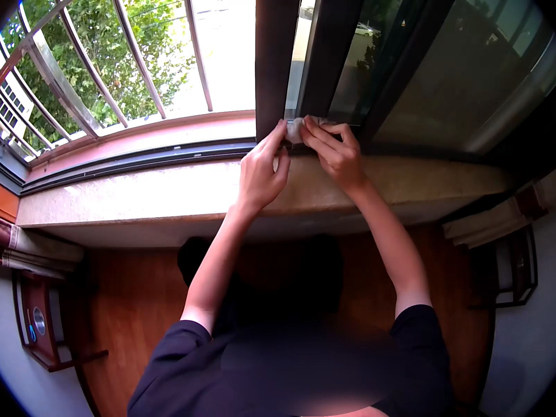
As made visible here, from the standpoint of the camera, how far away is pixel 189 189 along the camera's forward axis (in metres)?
0.429

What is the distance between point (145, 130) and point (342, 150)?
1.753 feet

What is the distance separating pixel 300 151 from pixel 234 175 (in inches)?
6.20

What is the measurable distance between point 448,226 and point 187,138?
48.05 inches

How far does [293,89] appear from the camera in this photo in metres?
0.364

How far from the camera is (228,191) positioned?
1.408 feet

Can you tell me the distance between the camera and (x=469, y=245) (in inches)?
34.71

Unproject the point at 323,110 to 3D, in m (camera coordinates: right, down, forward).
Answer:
(0.083, -0.180, 0.357)

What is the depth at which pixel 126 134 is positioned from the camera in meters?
0.492

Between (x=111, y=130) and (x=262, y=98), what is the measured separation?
499mm

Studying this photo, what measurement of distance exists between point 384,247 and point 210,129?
494 mm

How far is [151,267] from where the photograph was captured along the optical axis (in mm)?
916

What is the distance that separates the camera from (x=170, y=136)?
1.622ft

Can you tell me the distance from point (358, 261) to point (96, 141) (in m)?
1.179

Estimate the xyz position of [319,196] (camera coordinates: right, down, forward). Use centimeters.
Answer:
(8.7, -2.5, 44.2)

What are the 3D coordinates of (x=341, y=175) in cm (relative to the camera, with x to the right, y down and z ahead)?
(11.7, -5.9, 37.6)

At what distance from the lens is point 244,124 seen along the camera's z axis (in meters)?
0.505

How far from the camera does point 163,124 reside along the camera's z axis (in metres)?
0.512
